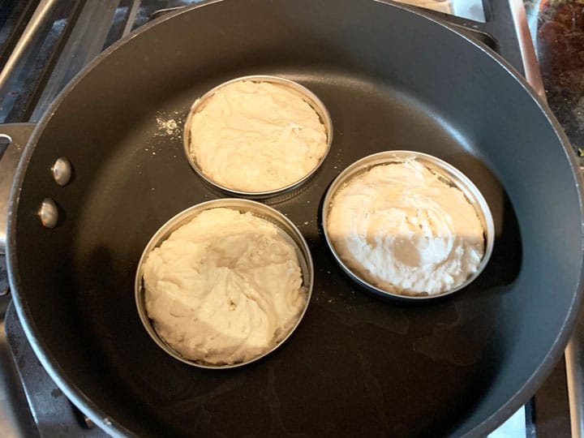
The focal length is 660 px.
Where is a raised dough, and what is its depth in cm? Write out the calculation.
Location: (223, 287)
Edge pixels: (147, 308), (299, 268)
Apparent size = sqrt((299 - 147)^2 + (308 - 268)^2) = 157 px
Real size: about 8.4 cm
Depth = focal length * real size / apparent size = 660 * 8.4 / 157 = 35.3 cm
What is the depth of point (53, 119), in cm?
34.5
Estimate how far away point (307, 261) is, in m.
0.362
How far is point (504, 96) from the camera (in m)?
0.370
